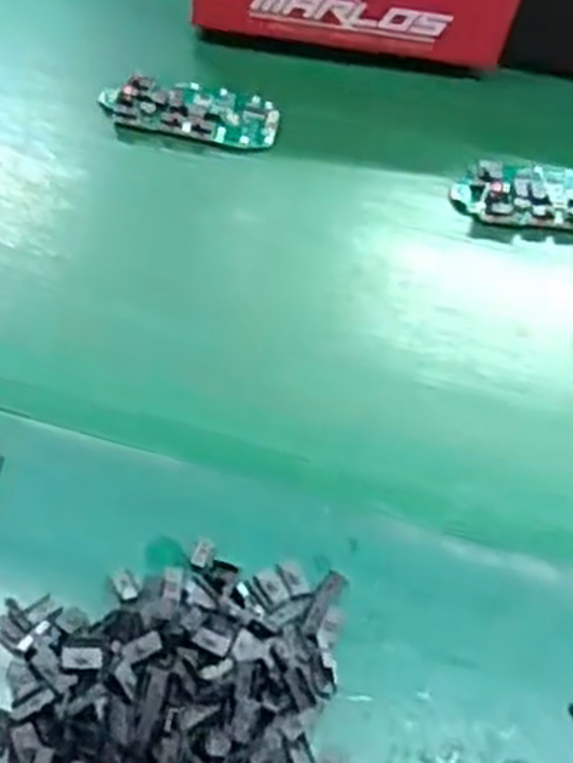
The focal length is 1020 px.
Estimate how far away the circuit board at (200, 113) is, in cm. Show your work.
Endpoints: (100, 94), (279, 129)
Actual size ≈ 10.2 cm
Apparent size = √((279 − 100)² + (129 − 94)²) = 182 px
Distance = focal length × actual size / apparent size = 1020 × 10.2 / 182 = 57.2 cm
